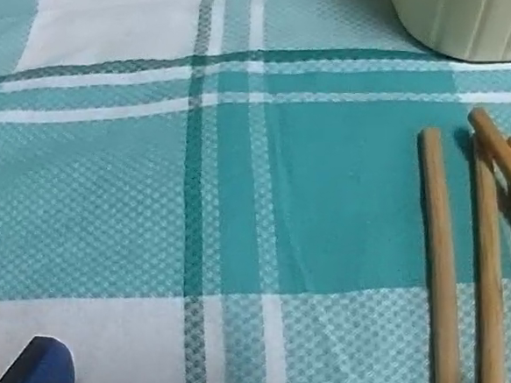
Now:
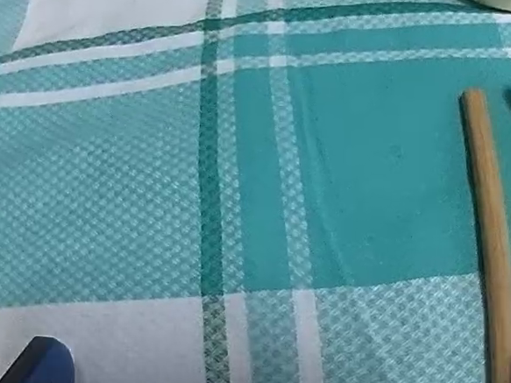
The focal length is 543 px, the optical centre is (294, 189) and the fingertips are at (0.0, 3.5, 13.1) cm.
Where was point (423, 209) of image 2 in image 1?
[378, 229]
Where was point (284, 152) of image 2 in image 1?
[258, 177]
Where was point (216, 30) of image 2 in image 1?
[203, 66]
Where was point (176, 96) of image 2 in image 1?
[165, 123]
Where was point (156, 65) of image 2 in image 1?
[148, 94]
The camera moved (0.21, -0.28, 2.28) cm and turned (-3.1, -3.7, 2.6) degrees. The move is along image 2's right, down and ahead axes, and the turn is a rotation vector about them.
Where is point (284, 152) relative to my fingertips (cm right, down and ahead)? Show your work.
Same point in image 1: (258, 177)
Lens distortion: small
Without the rotation = (258, 177) rotated by (3.1, 3.7, -2.6) degrees = (292, 148)
Disparity in x = 292 - 284 = 8 px, too small to triangulate
Estimated depth ~ 14.6 cm
Right of the camera = (x - centre x) * depth / focal length = (284 - 294) * 14.6 / 543 = -0.3 cm
Down from the camera = (y - centre y) * depth / focal length = (152 - 189) * 14.6 / 543 = -1.0 cm
From the fingertips = (right, down, depth) - fingertips = (-0.3, -1.0, 14.6) - (0.0, 3.5, 13.1) = (-0.3, -4.5, 1.5) cm
Between the fingers? no
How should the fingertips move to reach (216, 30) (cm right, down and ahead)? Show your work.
Same point in image 1: (203, 66)
Lens distortion: too large to triangulate
Estimated depth ~ 17.3 cm
Right of the camera ~ -2.6 cm
Down from the camera ~ -5.3 cm
From the fingertips = (right, down, depth) - fingertips = (-2.6, -5.3, 17.3) - (0.0, 3.5, 13.1) = (-2.6, -8.8, 4.2) cm
Between the fingers? no
